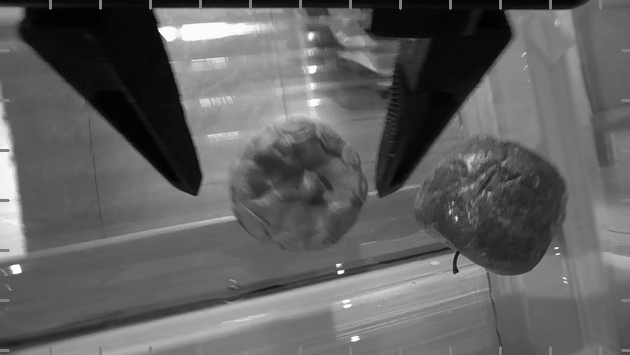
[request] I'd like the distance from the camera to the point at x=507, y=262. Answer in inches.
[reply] 7.0 in
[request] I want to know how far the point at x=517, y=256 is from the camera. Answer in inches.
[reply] 6.9 in
